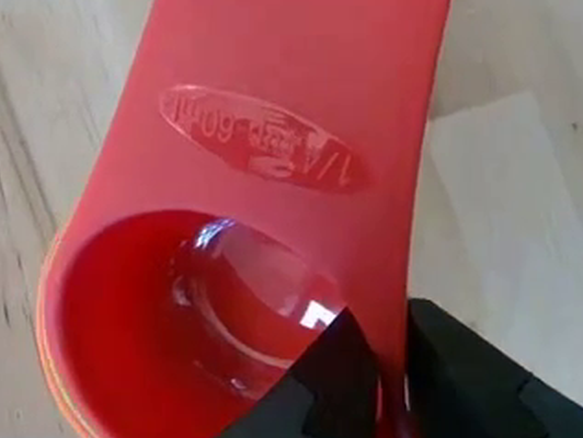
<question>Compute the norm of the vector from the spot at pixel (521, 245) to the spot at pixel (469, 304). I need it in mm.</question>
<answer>28</answer>
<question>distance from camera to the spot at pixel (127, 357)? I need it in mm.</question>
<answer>116</answer>
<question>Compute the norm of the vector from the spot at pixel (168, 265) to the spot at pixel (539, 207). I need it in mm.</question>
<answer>143</answer>
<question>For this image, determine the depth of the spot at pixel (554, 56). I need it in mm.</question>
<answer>212</answer>
